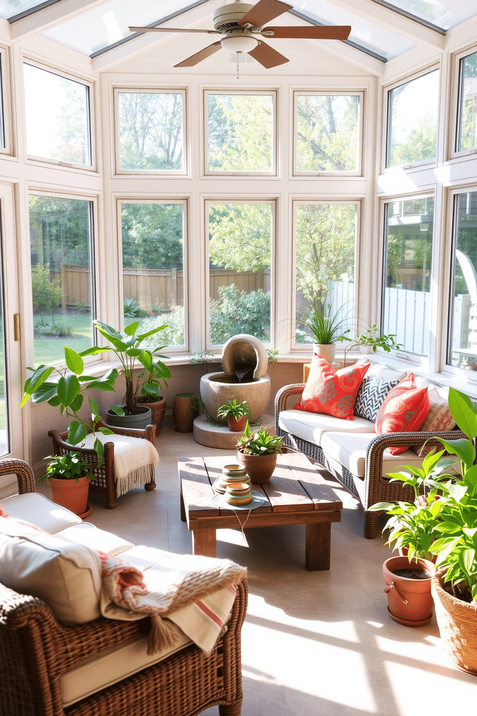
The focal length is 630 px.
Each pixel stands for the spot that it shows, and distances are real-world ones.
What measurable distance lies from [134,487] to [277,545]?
121cm

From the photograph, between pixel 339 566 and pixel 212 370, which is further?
pixel 212 370

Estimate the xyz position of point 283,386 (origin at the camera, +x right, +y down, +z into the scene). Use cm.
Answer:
(45, 28, 636)

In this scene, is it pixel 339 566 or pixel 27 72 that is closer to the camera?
pixel 339 566

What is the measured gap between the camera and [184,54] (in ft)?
19.3

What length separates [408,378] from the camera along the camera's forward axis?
4.30 m

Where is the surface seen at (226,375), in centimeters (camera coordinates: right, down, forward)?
(-11, 16, 612)

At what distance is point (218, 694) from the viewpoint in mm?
2221

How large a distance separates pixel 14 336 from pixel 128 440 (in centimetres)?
114

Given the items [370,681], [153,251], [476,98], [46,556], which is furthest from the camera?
[153,251]

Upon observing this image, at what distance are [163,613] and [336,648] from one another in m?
1.11

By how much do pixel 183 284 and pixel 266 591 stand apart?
12.3 feet

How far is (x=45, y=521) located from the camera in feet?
9.55

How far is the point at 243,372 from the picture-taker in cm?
617

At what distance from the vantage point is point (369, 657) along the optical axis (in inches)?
105

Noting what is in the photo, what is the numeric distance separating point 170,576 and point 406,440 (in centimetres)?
205

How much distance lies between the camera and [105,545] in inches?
105

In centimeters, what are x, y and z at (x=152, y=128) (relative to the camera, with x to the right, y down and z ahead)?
(-82, -219, 605)

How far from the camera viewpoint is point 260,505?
330 cm

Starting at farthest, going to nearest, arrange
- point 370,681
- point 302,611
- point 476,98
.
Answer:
point 476,98 → point 302,611 → point 370,681

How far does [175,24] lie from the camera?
570cm

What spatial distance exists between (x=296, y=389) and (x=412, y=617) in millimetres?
2544

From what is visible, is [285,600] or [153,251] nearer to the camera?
[285,600]
